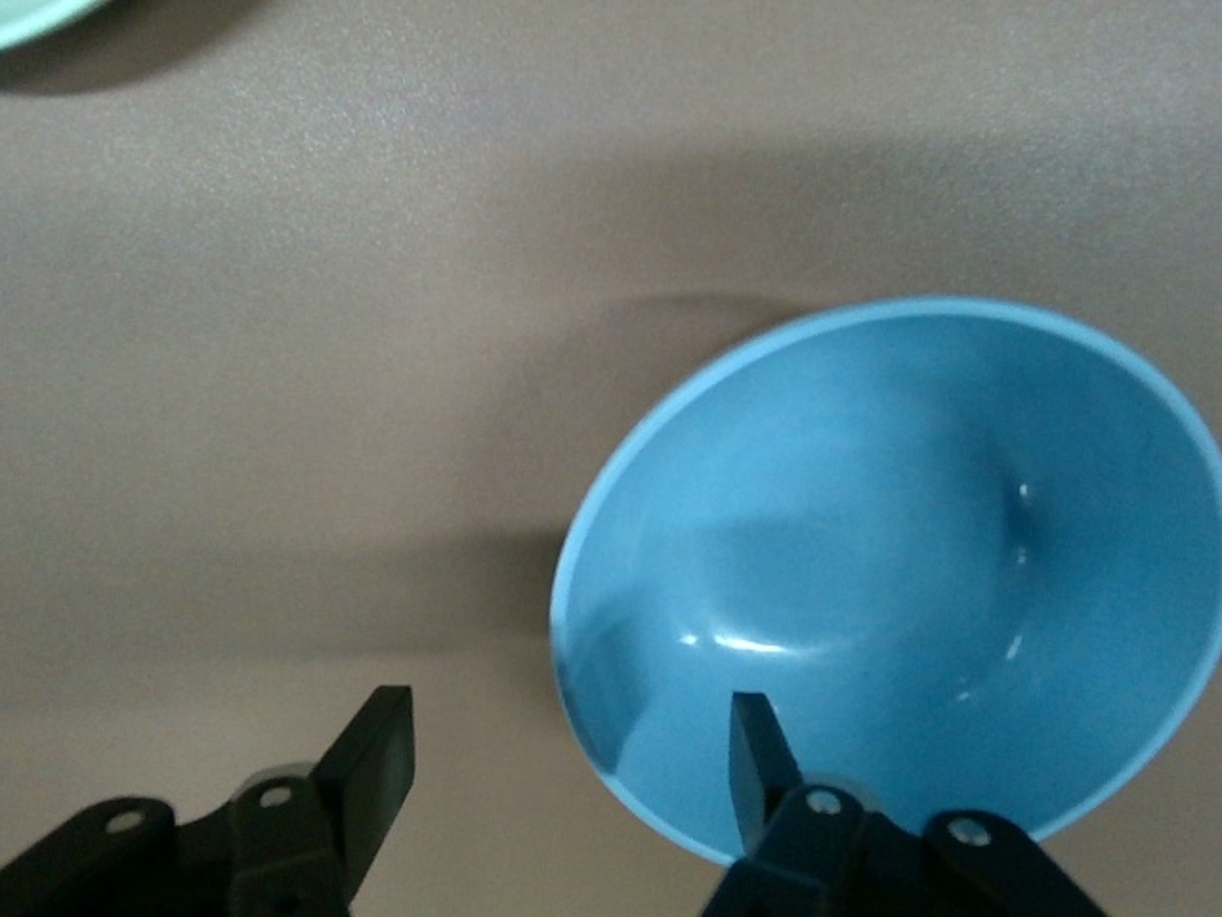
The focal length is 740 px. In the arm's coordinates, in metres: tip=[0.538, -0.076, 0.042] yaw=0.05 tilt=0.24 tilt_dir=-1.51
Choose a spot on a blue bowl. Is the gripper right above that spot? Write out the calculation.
Blue bowl: pixel (923, 520)
Spot straight below the gripper: (580, 630)
Offset right in the picture: about 0.092 m
Offset up in the picture: about 0.034 m
Picture right, in the arm's axes = (cos(yaw), sin(yaw)) = (cos(0.05), sin(0.05)) = (0.999, 0.050)
Picture up, in the arm's axes = (-sin(yaw), cos(yaw)) = (-0.050, 0.999)
Move = offset right * picture right + offset up * picture up = 0.092 * (0.999, 0.050) + 0.034 * (-0.050, 0.999) = (0.090, 0.039) m
Target = tip + move = (0.538, -0.076) + (0.090, 0.039) = (0.628, -0.037) m
Length of the move = sqrt(0.090^2 + 0.039^2) = 0.098 m
Lined up (within 0.02 m)? 0.098 >= 0.02, so no
